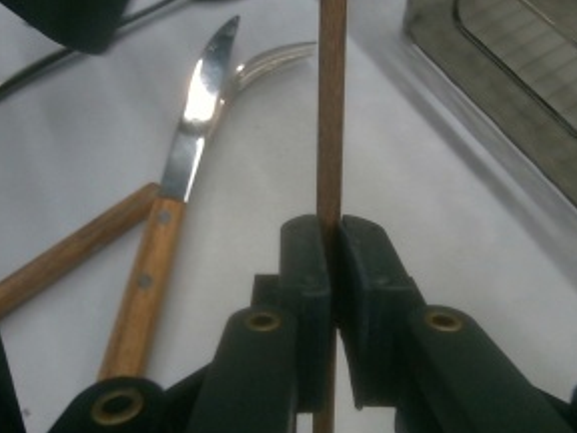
What distance separates the spot at pixel (375, 429) from the camera? Answer: 16.0 cm
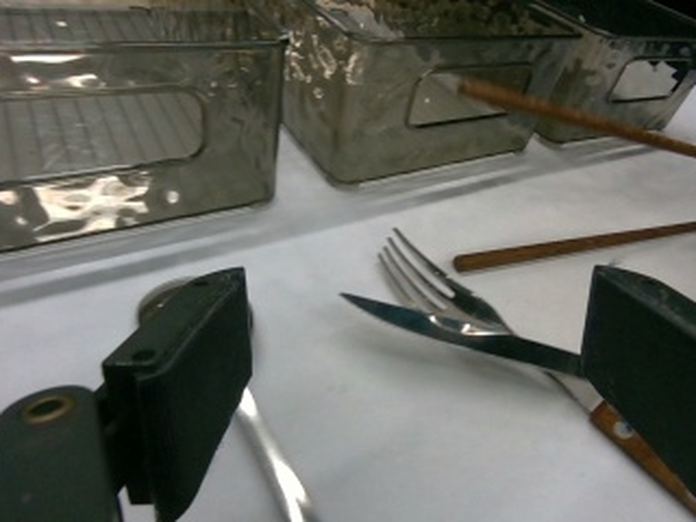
What distance separates the spot at pixel (114, 225) from the camera? Answer: 19.1 cm
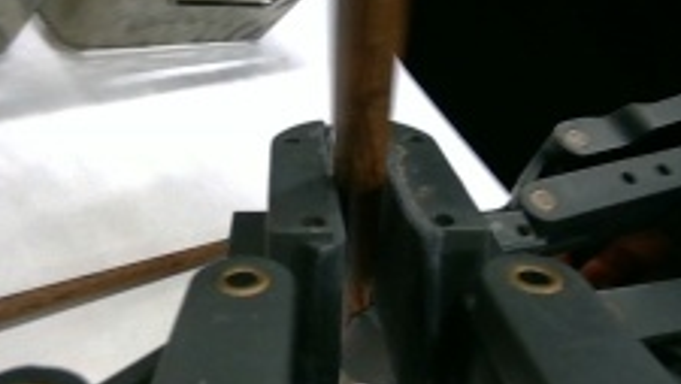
What distance separates the spot at pixel (337, 282) from the camera? Answer: 7.8 cm
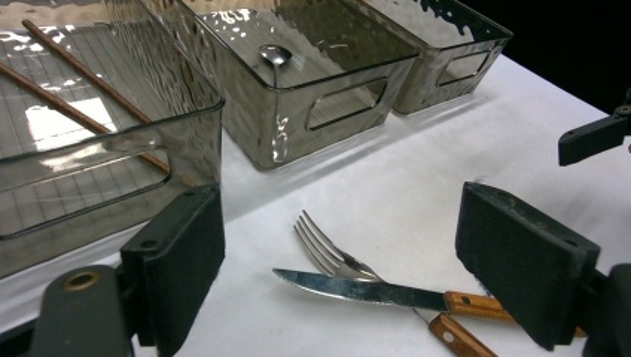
What distance separates the spot at pixel (87, 179) from the camera? Answer: 20.8 cm
